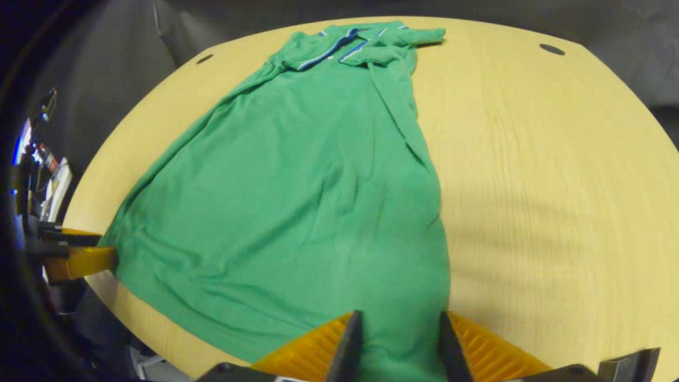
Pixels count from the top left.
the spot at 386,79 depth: 27.9 cm
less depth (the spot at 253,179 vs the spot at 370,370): the spot at 370,370
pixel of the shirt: 302,183
